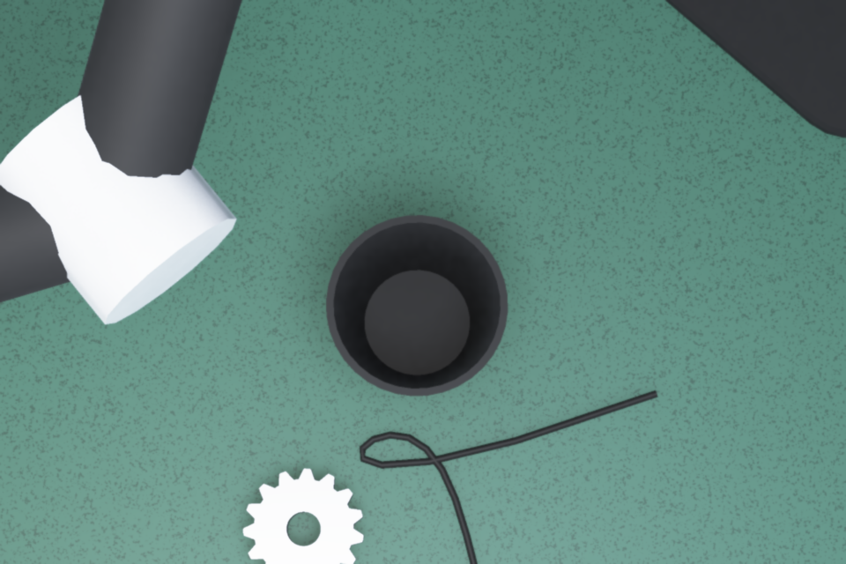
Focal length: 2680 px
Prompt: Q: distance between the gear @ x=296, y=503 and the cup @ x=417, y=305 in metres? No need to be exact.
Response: 0.10 m

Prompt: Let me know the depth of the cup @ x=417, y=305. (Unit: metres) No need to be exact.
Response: 1.13 m

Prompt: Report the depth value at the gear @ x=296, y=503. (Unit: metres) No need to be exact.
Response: 1.11 m

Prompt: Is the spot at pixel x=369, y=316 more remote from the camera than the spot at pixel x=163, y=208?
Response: yes

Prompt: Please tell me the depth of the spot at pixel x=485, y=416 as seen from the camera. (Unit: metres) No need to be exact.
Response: 1.13 m

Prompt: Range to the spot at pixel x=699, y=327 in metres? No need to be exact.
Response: 1.13 m

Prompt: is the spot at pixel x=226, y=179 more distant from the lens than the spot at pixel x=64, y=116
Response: yes

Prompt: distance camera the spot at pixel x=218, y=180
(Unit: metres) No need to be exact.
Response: 1.14 m

